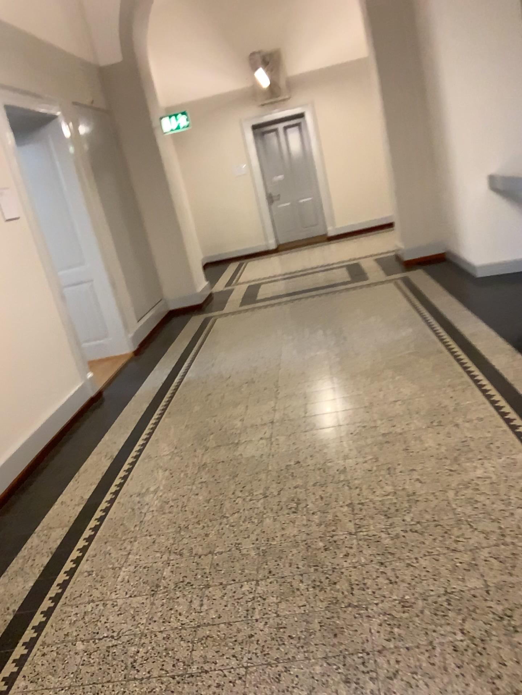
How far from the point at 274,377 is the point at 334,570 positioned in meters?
2.24

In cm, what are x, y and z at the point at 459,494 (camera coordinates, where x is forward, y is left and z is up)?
(243, -83, -62)

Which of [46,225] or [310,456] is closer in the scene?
[310,456]

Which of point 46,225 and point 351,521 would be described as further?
point 46,225

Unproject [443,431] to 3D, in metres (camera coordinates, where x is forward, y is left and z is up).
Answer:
(2.96, -0.92, -0.44)

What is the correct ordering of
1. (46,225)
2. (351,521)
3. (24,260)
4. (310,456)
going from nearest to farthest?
(351,521) → (310,456) → (24,260) → (46,225)

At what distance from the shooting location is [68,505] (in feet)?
10.2

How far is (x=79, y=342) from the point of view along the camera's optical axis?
16.2 ft

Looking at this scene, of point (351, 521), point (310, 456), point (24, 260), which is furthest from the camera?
point (24, 260)

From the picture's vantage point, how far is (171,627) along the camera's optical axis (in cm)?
207

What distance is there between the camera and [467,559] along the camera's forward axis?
6.76 ft

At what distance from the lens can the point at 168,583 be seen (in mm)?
2297

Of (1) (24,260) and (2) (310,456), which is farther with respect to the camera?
(1) (24,260)

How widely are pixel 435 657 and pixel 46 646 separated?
137 cm

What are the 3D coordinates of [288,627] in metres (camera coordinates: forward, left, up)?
(1.95, -0.09, -0.94)

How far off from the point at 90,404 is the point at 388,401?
2.44 meters

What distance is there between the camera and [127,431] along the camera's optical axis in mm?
3926

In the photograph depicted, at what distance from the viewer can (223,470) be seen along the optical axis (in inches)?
123

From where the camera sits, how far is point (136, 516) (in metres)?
2.85

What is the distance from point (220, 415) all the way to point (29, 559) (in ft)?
4.92

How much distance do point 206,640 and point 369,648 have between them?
553 mm

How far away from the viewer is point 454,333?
14.3ft

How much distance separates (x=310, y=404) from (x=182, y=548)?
144 centimetres
